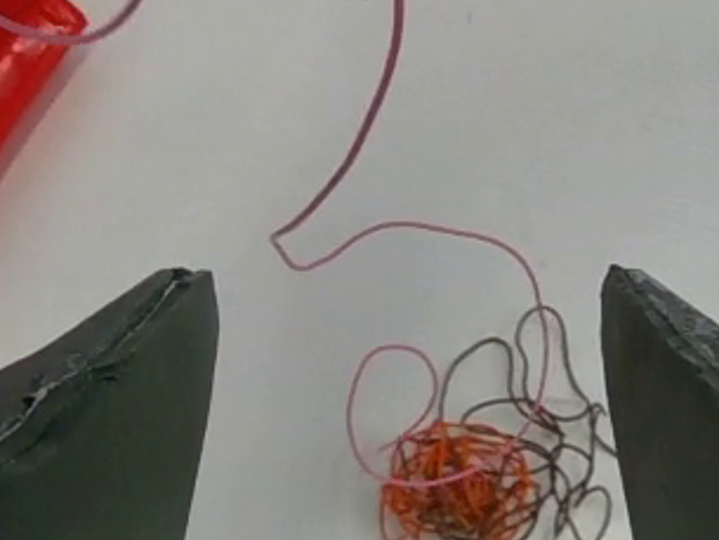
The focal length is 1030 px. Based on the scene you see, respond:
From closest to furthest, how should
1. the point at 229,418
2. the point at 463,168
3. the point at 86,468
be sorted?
the point at 86,468, the point at 229,418, the point at 463,168

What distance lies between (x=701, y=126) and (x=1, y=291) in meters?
0.373

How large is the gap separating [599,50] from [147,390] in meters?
0.488

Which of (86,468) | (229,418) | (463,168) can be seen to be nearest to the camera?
(86,468)

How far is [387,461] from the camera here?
0.476 meters

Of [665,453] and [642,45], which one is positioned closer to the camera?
[665,453]

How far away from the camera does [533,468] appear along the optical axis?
0.465 meters

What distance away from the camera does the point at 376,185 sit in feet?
1.758

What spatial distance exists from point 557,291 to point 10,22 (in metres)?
0.331

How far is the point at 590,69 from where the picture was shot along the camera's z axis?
1.813 ft

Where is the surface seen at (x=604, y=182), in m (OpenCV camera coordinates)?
(0.127, -0.046, 0.523)

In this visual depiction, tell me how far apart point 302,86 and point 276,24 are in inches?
1.82

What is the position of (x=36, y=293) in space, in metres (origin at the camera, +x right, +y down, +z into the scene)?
(-0.162, 0.010, 0.528)

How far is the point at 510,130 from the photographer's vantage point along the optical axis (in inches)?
21.34

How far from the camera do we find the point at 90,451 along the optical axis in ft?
0.322

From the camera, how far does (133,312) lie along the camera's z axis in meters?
0.123

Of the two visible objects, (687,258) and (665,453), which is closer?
(665,453)

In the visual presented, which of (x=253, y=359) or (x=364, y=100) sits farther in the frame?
(x=364, y=100)

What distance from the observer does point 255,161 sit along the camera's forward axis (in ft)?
1.799

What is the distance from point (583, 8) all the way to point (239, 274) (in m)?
0.247

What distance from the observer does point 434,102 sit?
55.3cm

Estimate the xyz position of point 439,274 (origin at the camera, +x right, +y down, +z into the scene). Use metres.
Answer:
(0.040, 0.001, 0.511)

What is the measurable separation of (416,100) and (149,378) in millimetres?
454
